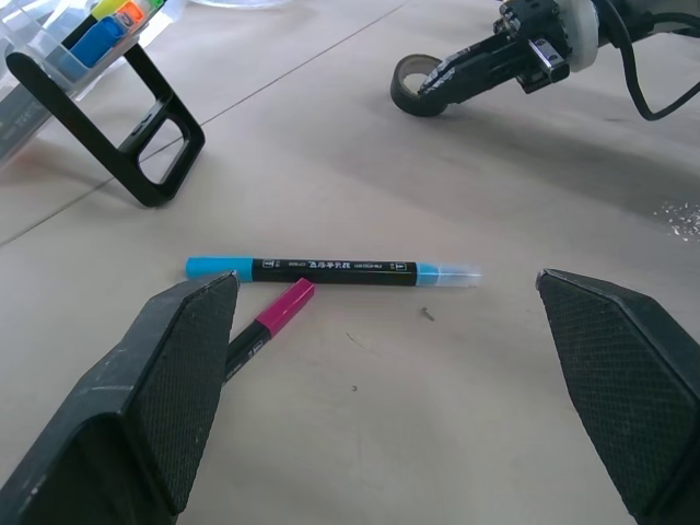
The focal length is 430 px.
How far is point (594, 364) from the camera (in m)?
0.079
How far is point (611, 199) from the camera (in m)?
0.274
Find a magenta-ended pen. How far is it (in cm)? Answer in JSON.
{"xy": [273, 318], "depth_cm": 18.9}
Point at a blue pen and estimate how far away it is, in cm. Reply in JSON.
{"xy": [334, 269], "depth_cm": 21.2}
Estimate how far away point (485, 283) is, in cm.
21.8
